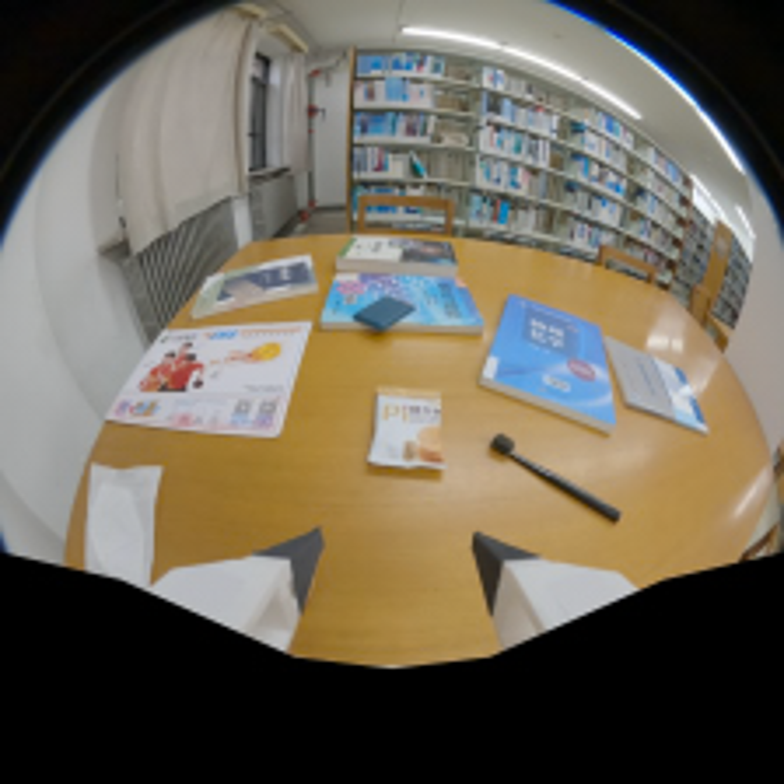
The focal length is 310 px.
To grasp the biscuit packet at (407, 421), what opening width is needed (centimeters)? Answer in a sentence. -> A grasp on the biscuit packet at (407, 421) requires a jaw opening of about 6.7 centimeters.
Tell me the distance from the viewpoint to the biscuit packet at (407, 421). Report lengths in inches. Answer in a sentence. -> From where the picture was taken, the biscuit packet at (407, 421) is about 12.9 inches away.
